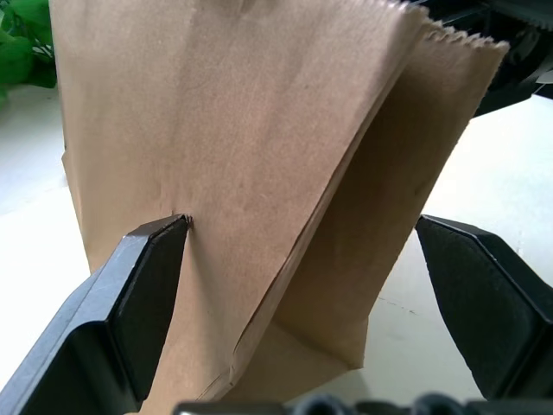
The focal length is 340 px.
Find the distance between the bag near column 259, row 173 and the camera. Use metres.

0.081

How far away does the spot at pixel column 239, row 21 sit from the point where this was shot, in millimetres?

82

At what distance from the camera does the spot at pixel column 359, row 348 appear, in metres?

0.130

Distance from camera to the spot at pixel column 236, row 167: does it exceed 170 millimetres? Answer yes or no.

no

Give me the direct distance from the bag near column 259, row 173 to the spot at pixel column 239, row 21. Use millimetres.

38

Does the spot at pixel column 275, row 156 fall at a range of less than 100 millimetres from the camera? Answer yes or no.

yes

